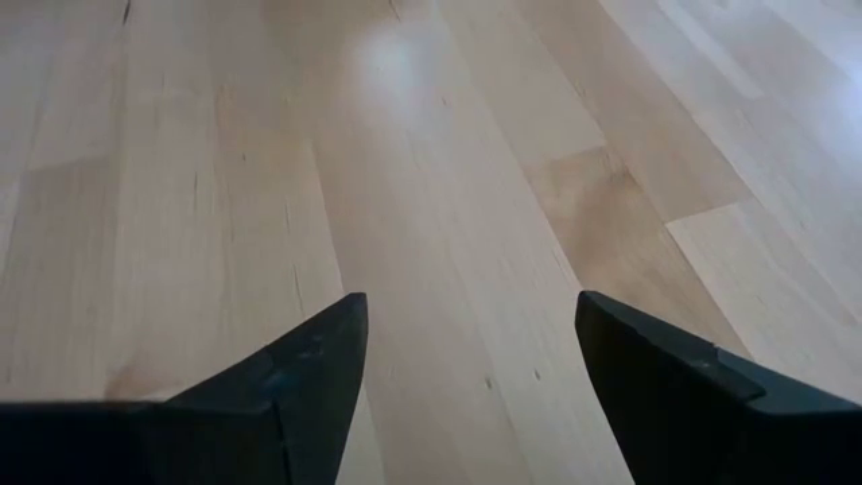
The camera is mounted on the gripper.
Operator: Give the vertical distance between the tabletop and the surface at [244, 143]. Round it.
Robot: Roughly 0.00 meters.
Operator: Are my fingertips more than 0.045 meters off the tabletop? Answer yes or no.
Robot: Yes.
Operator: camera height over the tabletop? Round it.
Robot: Roughly 0.17 meters.
